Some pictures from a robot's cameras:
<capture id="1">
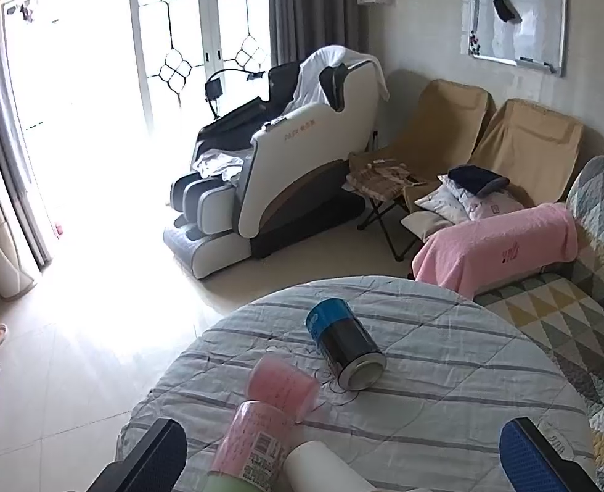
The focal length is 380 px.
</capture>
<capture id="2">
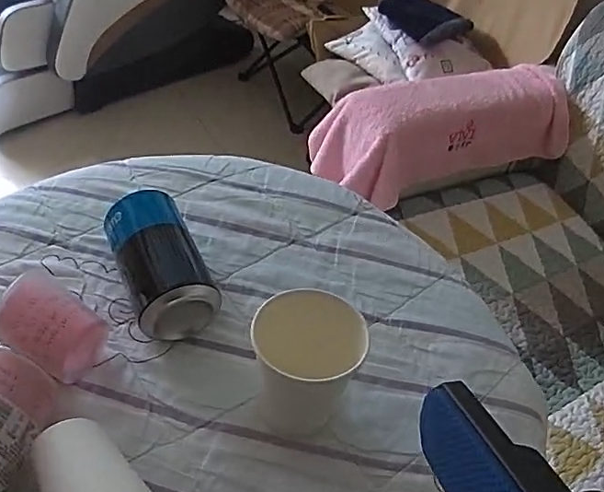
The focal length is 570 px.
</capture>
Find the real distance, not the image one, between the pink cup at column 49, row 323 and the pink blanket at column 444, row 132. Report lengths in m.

Close to 0.89m.

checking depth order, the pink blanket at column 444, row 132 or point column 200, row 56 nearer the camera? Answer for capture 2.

The pink blanket at column 444, row 132 sits closer.

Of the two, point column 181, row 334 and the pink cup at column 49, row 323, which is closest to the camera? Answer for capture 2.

That would be the pink cup at column 49, row 323.

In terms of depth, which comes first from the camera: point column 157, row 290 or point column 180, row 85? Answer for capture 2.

I'd say point column 157, row 290.

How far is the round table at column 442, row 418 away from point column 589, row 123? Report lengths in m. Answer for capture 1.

About 1.45m.

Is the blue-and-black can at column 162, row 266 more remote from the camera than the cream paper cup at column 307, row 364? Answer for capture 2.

yes

